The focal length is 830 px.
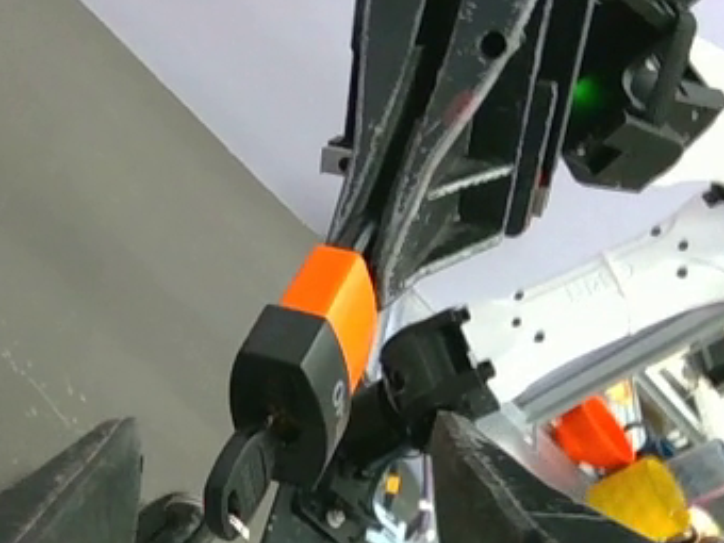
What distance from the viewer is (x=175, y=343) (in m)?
0.610

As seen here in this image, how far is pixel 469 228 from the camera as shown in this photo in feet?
0.910

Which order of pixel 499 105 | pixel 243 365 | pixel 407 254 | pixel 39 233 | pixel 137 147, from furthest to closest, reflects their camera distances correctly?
pixel 137 147 → pixel 39 233 → pixel 499 105 → pixel 407 254 → pixel 243 365

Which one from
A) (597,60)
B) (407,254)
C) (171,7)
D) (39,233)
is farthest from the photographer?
(171,7)

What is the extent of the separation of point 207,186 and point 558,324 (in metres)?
0.354

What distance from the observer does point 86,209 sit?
2.023 feet

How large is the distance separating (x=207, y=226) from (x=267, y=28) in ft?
0.727

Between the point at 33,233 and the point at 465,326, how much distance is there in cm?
31.2

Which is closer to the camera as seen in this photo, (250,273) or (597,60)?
(597,60)

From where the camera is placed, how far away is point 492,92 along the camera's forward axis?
264 millimetres

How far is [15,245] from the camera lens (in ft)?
1.772

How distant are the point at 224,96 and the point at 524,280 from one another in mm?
382

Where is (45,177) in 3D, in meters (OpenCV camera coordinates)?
(-0.235, -0.070, 0.602)

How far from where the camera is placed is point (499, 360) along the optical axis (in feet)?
1.950

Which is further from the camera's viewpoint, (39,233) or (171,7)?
(171,7)

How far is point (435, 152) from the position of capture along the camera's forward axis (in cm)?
22.9

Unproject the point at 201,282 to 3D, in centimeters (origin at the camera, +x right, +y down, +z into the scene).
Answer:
(-13.3, 0.9, 67.7)

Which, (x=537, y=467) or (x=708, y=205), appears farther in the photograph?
(x=537, y=467)

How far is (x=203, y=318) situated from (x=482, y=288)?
40.2 cm

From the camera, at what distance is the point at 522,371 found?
593 millimetres

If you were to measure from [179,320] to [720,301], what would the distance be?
0.380m

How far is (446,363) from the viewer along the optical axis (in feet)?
1.988

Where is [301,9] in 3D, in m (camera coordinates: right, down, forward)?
(-0.060, -0.250, 0.812)
